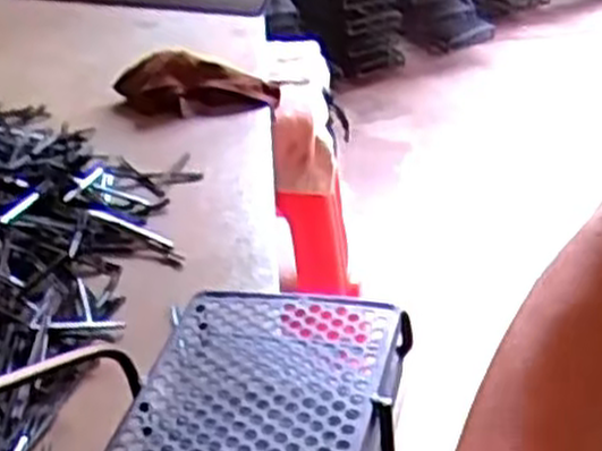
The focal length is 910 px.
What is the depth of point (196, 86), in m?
1.014
